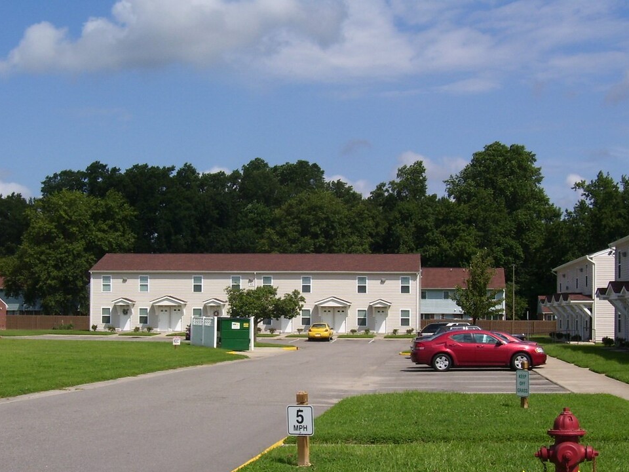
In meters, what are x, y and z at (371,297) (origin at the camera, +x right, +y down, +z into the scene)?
(4.80, 5.24, 71.14)

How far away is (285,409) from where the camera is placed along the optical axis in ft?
56.7

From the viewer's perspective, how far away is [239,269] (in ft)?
238

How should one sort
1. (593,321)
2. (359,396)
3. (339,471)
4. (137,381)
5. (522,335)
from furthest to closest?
1. (593,321)
2. (522,335)
3. (137,381)
4. (359,396)
5. (339,471)

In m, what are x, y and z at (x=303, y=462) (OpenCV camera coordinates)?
(-0.14, 2.75, 10.21)

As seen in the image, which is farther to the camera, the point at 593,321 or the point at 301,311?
the point at 301,311

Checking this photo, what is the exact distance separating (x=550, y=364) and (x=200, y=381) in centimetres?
1484

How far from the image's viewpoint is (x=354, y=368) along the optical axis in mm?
30729

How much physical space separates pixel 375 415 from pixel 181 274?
58.9 m

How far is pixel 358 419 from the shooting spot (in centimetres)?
1471

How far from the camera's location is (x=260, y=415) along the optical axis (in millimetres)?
16283

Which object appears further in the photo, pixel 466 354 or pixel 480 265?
pixel 480 265

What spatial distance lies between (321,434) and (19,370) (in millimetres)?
14416

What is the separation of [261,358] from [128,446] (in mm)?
25580

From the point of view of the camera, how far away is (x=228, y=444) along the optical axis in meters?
12.7

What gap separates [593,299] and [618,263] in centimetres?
837

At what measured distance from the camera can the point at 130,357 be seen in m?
32.8

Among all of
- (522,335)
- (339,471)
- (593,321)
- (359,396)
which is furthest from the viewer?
(593,321)

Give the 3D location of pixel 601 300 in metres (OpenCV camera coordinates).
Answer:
(18.99, 4.27, 55.76)

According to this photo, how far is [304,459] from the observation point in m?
10.2

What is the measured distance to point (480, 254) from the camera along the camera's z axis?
2491 inches

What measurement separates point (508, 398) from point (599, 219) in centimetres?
6532

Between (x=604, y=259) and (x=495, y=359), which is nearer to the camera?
(x=495, y=359)
